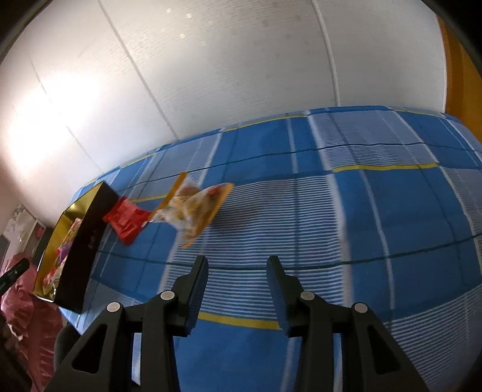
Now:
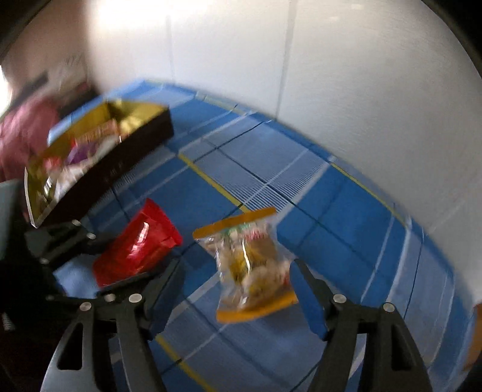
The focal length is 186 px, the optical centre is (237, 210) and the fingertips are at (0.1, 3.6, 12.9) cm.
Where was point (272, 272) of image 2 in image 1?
[197, 195]
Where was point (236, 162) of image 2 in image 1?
[162, 178]
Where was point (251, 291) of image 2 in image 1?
[192, 214]
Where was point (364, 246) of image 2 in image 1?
[274, 147]
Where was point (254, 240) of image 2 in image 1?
[181, 193]
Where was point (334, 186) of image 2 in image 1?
[231, 139]
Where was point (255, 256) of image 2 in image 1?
[184, 198]
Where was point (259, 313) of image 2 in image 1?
[207, 223]
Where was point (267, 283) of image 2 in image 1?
[198, 202]
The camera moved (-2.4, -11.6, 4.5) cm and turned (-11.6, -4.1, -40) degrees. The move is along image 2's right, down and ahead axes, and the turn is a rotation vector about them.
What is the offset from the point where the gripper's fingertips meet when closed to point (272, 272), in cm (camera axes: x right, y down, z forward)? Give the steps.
Match in image 1: (197, 195)
Lens distortion: small
Without the rotation = (197, 195) rotated by (11.6, 4.1, 40) degrees = (241, 140)
Disparity in y = 140 - 272 = -132 px
Pixels from centre = 140 - 210 = -70 px
Depth = (focal length * move down - pixels from centre * move ahead) / disparity = (186 * (-11.6) - (-70) * 4.5) / (-132) = (-2157.6 - (-315)) / (-132) = -1842.6 / (-132) = 14.0 cm
Right of the camera: about 2.8 cm
Down from the camera: about 4.8 cm
From the fingertips = (right, down, depth) - fingertips = (2.8, 4.8, 14.0) - (0.1, 3.6, 12.9) = (2.7, 1.2, 1.1) cm
Between the fingers? maybe
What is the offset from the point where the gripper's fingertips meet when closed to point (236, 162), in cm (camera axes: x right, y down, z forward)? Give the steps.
Match in image 1: (162, 178)
Lens distortion: too large to triangulate
Depth: about 24.7 cm
Right of the camera: about 0.0 cm
Down from the camera: about -6.5 cm
From the fingertips = (right, down, depth) - fingertips = (0.0, -6.5, 24.7) - (0.1, 3.6, 12.9) = (-0.1, -10.1, 11.8) cm
Between the fingers? no
